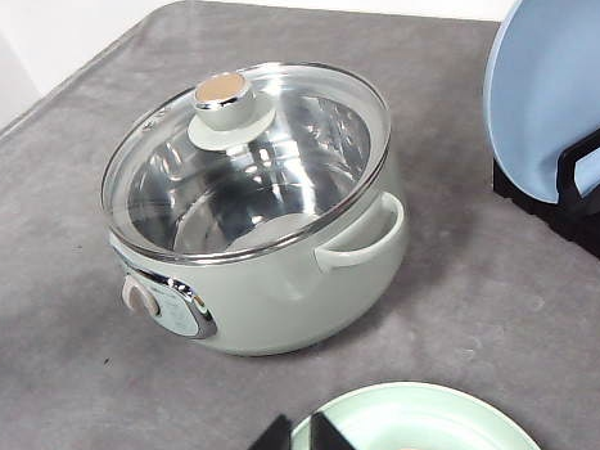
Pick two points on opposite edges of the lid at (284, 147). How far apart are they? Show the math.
True size ~ 23.6 cm
Edges: (107, 214), (386, 109)
Size in the image = sqrt((386 - 107)**2 + (214 - 109)**2) = 298 px
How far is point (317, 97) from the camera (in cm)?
51.7
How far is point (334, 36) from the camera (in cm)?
83.0
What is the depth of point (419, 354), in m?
0.470
